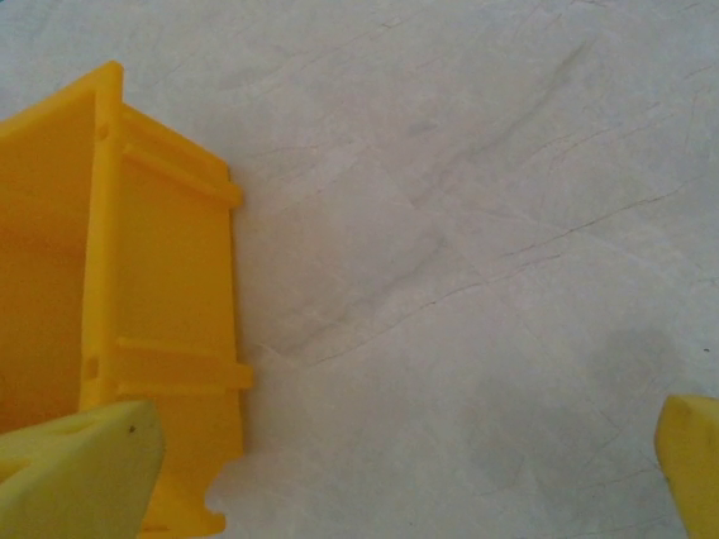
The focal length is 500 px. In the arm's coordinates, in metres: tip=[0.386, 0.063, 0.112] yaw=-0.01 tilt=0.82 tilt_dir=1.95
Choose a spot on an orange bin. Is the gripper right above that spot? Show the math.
Orange bin: pixel (152, 313)
Where the gripper would land: (510, 403)
Error right in the image ~ -0.116 m
Error up in the image ~ 0.032 m
Image right, in the arm's axes = (cos(yaw), sin(yaw)) = (cos(-0.01), sin(-0.01)) = (1.000, -0.010)
Image up, in the arm's axes = (-sin(yaw), cos(yaw)) = (0.010, 1.000)
Move = error right * image right + error up * image up = -0.116 * (1.000, -0.010) + 0.032 * (0.010, 1.000) = (-0.116, 0.033) m
Goal = tip + move = (0.386, 0.063) + (-0.116, 0.033) = (0.270, 0.096) m
Distance to move = sqrt((-0.116)**2 + 0.033**2) = 0.121 m
Lined up (within 0.02 m)? 0.121 >= 0.02, so no
